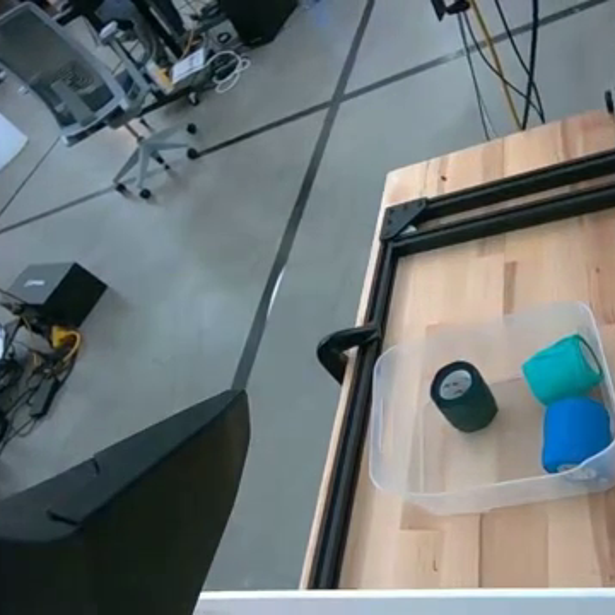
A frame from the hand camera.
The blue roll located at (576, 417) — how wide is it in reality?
2.0 inches
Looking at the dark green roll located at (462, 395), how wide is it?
1.7 inches
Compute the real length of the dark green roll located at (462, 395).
2.6 inches
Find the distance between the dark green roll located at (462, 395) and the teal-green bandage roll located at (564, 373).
3.4 inches
